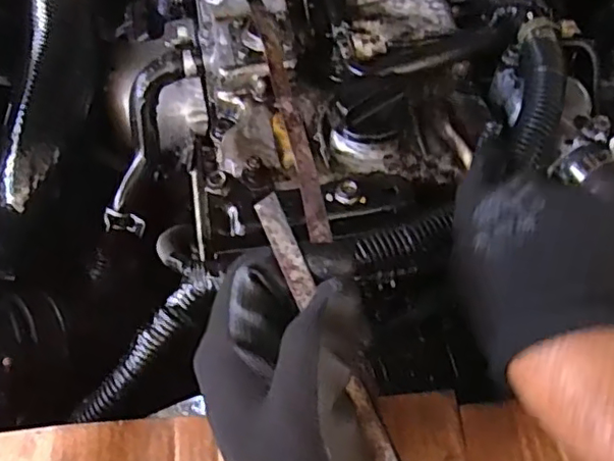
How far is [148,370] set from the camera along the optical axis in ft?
1.25

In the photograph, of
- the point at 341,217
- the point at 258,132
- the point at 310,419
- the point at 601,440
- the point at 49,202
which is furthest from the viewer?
the point at 49,202

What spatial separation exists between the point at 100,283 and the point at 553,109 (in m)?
0.40

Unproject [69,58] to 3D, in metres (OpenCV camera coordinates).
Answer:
(-0.205, -0.148, 0.523)

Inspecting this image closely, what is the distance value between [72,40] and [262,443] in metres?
0.42

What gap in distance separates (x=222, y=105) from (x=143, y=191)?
0.10m

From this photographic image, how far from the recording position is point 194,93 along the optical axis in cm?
54.4

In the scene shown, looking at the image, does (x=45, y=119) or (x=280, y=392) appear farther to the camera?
(x=45, y=119)

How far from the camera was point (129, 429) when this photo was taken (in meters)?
0.33

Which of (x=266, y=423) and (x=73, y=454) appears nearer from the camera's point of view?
(x=266, y=423)

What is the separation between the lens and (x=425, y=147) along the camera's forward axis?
17.17 inches

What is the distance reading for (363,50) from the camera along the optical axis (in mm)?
487

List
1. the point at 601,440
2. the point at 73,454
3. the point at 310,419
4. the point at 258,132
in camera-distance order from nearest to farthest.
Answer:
the point at 310,419 < the point at 601,440 < the point at 73,454 < the point at 258,132

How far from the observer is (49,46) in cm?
51.5

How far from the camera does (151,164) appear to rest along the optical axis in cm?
50.9

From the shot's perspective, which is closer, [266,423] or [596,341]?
[266,423]

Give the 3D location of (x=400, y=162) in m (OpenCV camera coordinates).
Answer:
(0.066, -0.048, 0.431)

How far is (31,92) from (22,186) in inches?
3.14

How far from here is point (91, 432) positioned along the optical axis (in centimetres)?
32.5

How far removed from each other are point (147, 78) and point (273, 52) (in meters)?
0.14

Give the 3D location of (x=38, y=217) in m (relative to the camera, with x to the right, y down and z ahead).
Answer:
(-0.220, -0.011, 0.498)

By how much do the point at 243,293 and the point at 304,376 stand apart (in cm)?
5.0

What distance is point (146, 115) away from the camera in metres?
0.49
